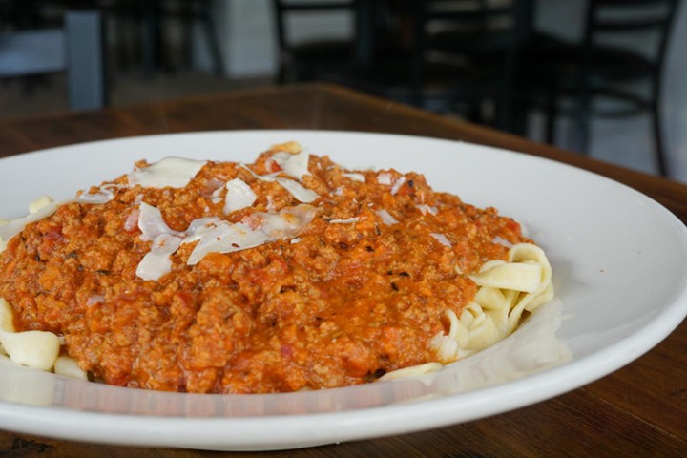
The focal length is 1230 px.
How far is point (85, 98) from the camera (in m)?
2.07
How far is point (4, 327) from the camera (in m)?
1.10
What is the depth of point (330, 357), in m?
1.01
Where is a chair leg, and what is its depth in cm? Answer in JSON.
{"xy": [658, 140], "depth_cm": 333.8}
